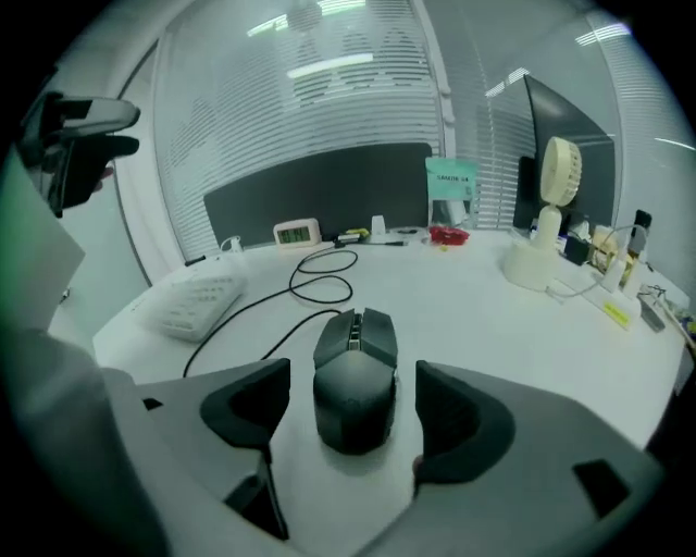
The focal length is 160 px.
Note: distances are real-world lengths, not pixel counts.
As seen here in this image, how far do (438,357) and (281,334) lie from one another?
0.179 metres

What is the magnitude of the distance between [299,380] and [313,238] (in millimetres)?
419

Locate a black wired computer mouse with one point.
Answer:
[356, 382]

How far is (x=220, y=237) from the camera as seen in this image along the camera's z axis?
58.4cm

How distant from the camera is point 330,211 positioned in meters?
0.487

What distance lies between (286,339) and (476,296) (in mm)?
264

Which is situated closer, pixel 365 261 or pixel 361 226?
pixel 365 261

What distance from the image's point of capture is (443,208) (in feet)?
1.410

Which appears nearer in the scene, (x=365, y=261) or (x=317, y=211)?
(x=365, y=261)

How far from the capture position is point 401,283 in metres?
0.257

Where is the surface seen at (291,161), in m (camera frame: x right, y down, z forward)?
(-0.175, -0.355, 0.423)

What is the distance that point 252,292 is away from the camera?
0.960 ft

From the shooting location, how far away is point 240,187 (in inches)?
18.63

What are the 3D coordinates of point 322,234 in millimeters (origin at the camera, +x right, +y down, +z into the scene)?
(-90, -145, 526)

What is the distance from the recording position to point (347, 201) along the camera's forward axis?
1.533ft

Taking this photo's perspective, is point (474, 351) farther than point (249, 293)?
No

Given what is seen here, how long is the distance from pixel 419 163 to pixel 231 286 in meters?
0.541

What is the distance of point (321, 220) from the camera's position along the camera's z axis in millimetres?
505
